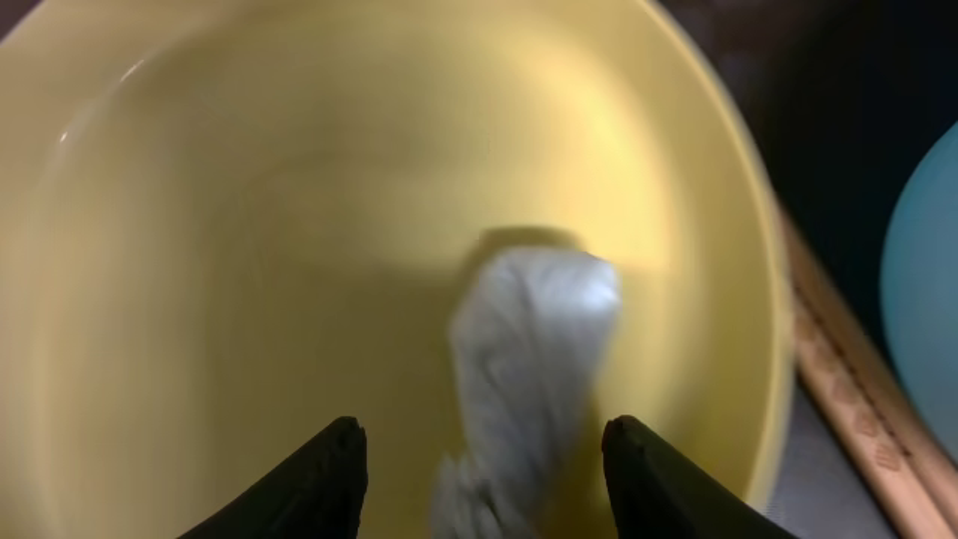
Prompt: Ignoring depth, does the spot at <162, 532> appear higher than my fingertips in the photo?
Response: No.

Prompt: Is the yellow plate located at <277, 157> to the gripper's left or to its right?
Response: Left.

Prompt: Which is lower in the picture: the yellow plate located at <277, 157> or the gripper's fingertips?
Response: The gripper's fingertips.

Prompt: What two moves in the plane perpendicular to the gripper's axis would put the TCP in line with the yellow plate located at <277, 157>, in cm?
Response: Left 5.3 centimeters, up 4.3 centimeters.

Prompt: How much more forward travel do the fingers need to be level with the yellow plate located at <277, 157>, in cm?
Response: 5.5 centimeters.

